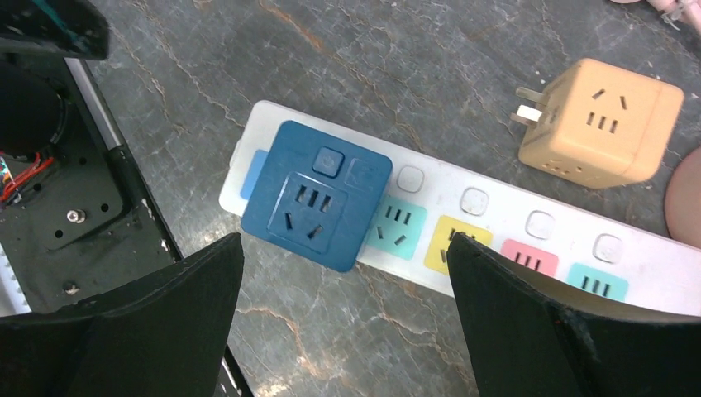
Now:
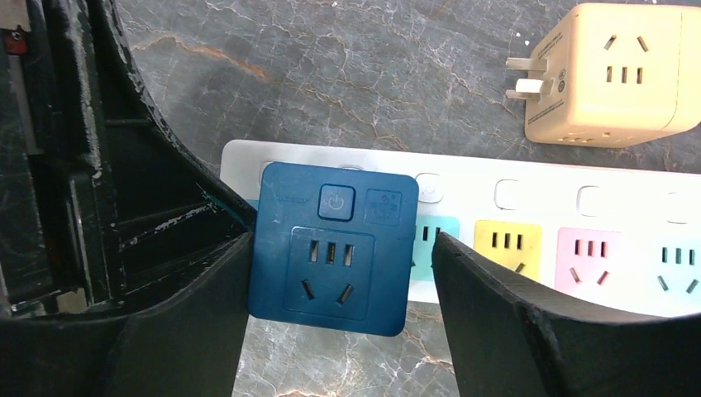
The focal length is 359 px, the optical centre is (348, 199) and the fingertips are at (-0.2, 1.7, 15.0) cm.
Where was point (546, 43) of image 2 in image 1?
[554, 84]
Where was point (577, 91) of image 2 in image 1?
[561, 124]
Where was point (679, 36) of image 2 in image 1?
[652, 105]
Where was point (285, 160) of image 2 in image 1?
[300, 122]
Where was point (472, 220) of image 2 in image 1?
[438, 214]
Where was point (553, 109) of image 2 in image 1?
[542, 136]
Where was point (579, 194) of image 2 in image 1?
[530, 216]
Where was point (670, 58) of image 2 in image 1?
[640, 119]
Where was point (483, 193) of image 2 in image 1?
[452, 195]
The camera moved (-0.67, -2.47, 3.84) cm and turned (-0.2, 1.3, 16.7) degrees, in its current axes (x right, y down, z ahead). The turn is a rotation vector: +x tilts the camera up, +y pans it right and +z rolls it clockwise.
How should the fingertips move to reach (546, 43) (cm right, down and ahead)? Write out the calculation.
Same point in image 1: (554, 84)
Lens distortion: small
With the camera's turn undone = (554, 84) rotated by (0.2, -1.3, -16.7) degrees = (502, 31)
Disparity in x = 502 - 546 = -44 px
Pixels from centre = 502 - 348 = 154 px
Depth = (focal length * move right - pixels from centre * move ahead) / disparity = (359 * (-0.67) - 154 * 3.84) / (-44) = (-240.53 - 591.36) / (-44) = -831.89 / (-44) = 18.9 cm
Right of the camera = (x - centre x) * depth / focal length = (546 - 348) * 18.9 / 359 = 10.4 cm
Down from the camera = (y - centre y) * depth / focal length = (43 - 199) * 18.9 / 359 = -8.2 cm
Offset = (right, down, depth) - fingertips = (10.4, -8.2, 18.9) - (-0.2, 1.7, 15.0) = (10.6, -9.9, 3.9) cm
Between the fingers? no
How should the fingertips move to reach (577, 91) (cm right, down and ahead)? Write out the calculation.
Same point in image 1: (561, 124)
Lens distortion: small
With the camera's turn undone = (561, 124) rotated by (0.2, -1.3, -16.7) degrees = (520, 67)
Disparity in x = 520 - 577 = -57 px
Pixels from centre = 520 - 348 = 172 px
Depth = (focal length * move right - pixels from centre * move ahead) / disparity = (359 * (-0.67) - 172 * 3.84) / (-57) = (-240.53 - 660.48) / (-57) = -901.01 / (-57) = 15.8 cm
Right of the camera = (x - centre x) * depth / focal length = (577 - 348) * 15.8 / 359 = 10.1 cm
Down from the camera = (y - centre y) * depth / focal length = (91 - 199) * 15.8 / 359 = -4.8 cm
Offset = (right, down, depth) - fingertips = (10.1, -4.8, 15.8) - (-0.2, 1.7, 15.0) = (10.3, -6.5, 0.8) cm
Between the fingers? no
